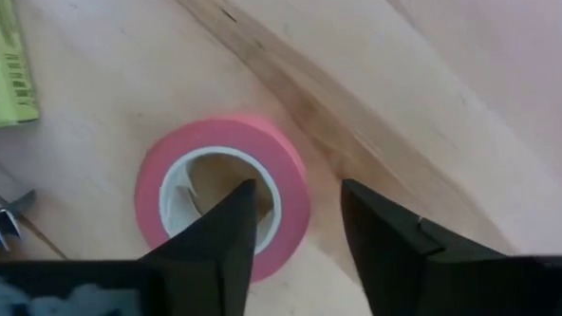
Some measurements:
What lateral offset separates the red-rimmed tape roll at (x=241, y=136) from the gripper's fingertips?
22 mm to the left
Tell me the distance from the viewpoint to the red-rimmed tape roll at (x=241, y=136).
99 mm
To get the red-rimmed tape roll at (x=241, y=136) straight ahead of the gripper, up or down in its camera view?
up
